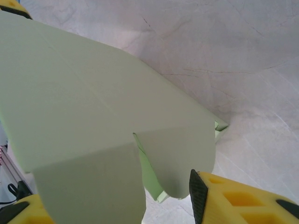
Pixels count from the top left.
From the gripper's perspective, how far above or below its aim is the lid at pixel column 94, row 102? I'd say 3.9cm up.
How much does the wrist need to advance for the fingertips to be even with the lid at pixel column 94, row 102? About 0.9cm, forward only.
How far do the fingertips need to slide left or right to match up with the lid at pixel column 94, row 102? Close to 2.6cm left.
